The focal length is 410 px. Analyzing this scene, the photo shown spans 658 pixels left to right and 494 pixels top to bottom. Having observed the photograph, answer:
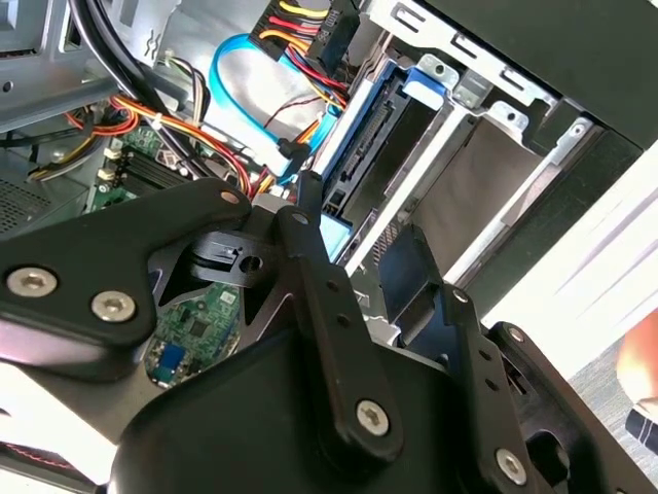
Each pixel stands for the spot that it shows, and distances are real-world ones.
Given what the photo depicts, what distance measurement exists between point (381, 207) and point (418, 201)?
0.537 ft

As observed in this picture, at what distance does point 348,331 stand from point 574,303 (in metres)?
0.403

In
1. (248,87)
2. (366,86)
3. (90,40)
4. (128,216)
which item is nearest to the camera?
(128,216)

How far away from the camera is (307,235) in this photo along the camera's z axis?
4.18 inches

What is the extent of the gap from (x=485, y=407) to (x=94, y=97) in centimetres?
29.3

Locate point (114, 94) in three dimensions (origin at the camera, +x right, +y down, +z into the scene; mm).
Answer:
(-151, -107, 286)

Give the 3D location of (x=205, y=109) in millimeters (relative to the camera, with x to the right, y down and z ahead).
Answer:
(-82, -90, 269)

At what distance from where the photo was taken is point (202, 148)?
1.006 feet

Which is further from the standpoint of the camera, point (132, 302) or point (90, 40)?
point (90, 40)

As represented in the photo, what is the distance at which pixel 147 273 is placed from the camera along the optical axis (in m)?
0.074

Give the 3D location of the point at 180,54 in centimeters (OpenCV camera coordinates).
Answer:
(-11.3, -14.6, 31.0)

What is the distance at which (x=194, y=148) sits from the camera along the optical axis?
0.889 ft

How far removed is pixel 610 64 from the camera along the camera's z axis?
0.140 meters

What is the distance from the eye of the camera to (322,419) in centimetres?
6.3

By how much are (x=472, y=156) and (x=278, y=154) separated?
7.22 inches

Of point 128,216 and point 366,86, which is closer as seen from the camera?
point 128,216

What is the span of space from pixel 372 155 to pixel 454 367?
115 mm

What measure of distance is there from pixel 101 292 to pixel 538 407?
102 millimetres

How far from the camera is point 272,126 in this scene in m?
0.333

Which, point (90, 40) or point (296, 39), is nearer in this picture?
point (296, 39)

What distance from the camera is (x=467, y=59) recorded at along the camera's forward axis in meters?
0.147

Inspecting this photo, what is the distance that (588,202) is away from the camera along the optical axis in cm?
16.5

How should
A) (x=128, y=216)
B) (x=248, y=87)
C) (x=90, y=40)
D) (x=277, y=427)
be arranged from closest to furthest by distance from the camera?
(x=277, y=427)
(x=128, y=216)
(x=90, y=40)
(x=248, y=87)
